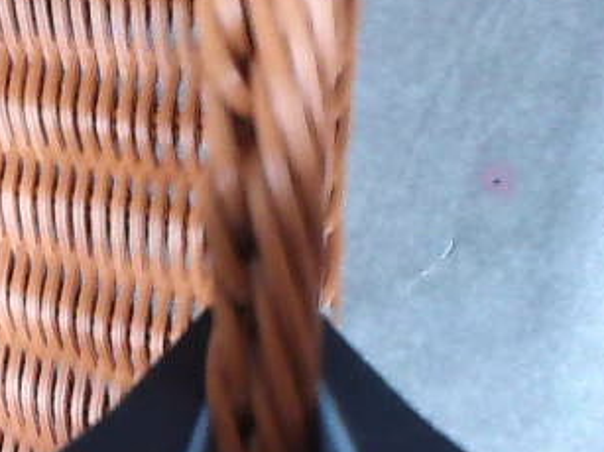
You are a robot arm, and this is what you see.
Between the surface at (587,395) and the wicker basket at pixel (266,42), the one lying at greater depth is the surface at (587,395).
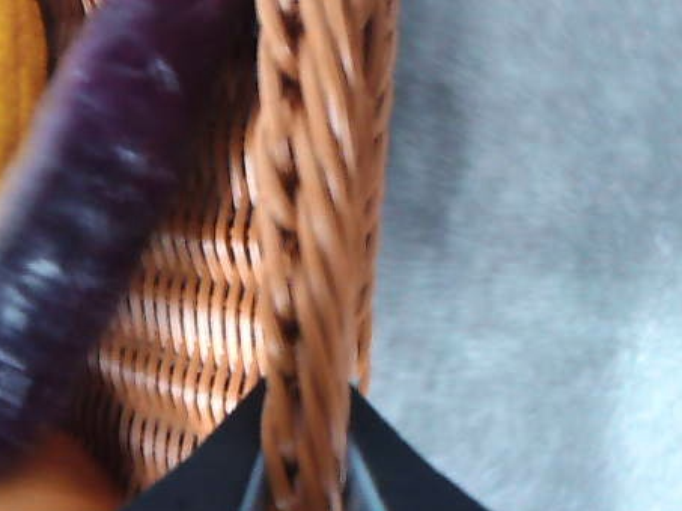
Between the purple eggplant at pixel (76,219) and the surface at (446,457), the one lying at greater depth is the surface at (446,457).
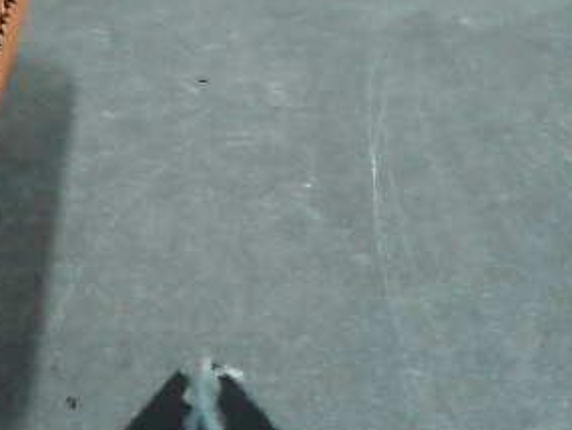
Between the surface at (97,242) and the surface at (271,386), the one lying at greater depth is the surface at (97,242).
